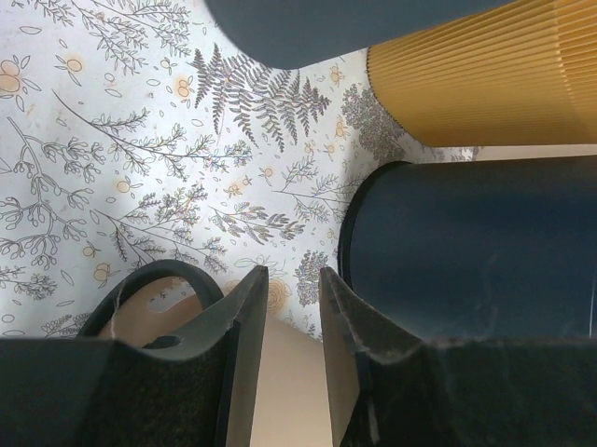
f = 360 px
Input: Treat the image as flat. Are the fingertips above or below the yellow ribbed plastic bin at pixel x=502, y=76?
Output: Below
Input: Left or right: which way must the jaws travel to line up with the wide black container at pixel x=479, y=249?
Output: Right
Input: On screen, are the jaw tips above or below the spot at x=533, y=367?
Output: Above
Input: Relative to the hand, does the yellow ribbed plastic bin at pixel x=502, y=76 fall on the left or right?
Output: Right
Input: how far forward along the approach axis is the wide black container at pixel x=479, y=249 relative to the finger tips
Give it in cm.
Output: 10.1 cm
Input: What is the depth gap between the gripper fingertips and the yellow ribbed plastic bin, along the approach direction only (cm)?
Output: 23.5 cm
